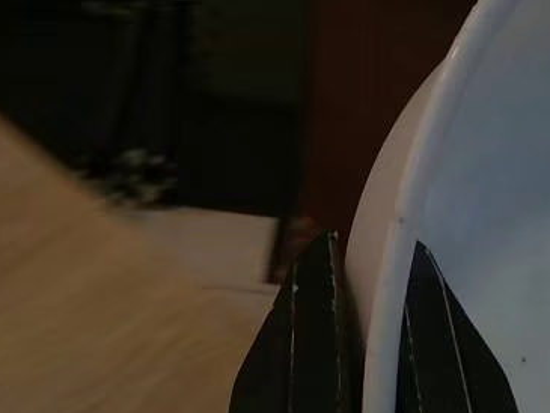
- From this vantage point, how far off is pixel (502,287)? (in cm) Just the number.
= 12.0
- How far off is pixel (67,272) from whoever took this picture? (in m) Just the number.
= 0.273
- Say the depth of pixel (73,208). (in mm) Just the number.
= 300
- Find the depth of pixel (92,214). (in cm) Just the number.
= 30.0
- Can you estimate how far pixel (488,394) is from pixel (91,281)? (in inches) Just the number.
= 9.0
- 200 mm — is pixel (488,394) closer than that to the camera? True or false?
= true
